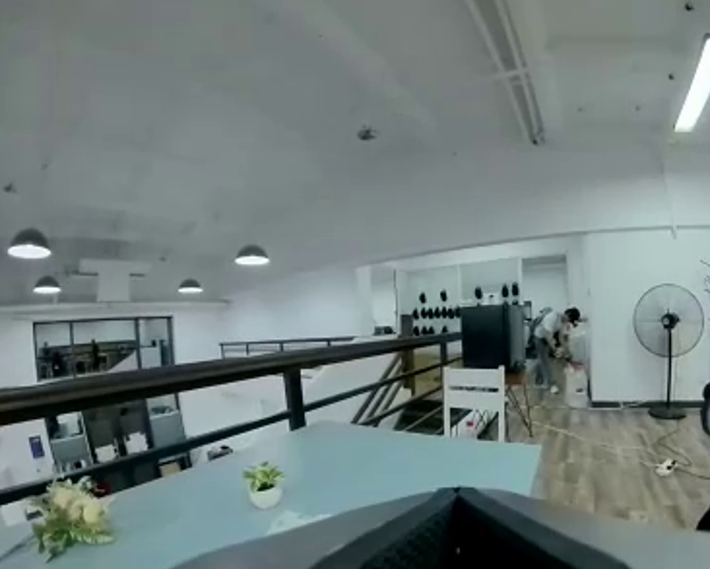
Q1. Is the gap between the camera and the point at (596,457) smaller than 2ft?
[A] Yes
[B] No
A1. B

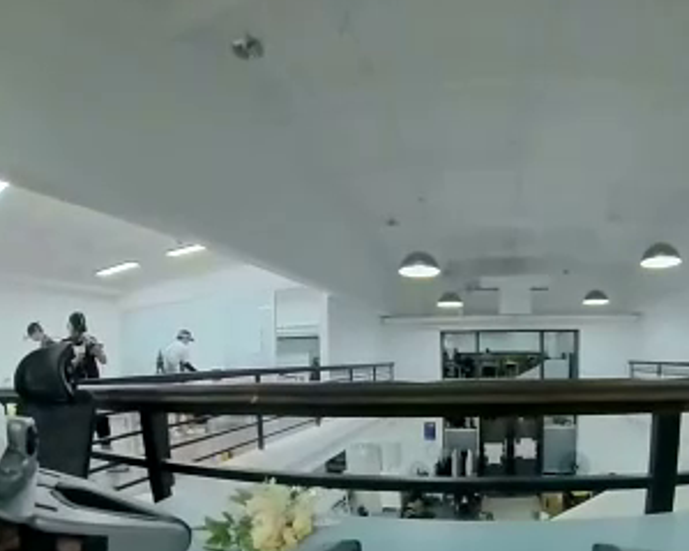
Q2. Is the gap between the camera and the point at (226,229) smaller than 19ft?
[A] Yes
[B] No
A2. A

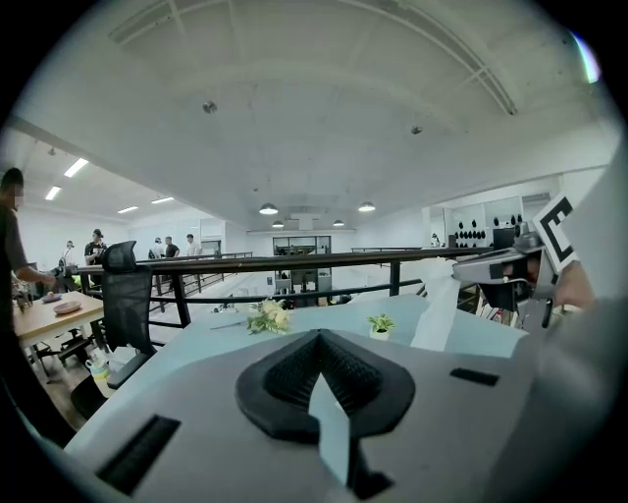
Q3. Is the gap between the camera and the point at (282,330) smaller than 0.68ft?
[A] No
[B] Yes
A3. A

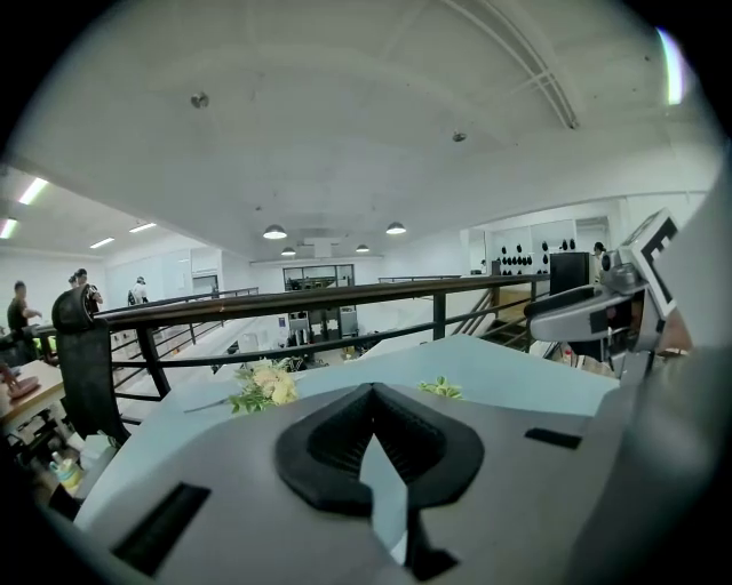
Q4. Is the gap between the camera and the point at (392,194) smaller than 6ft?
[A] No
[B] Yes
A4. A

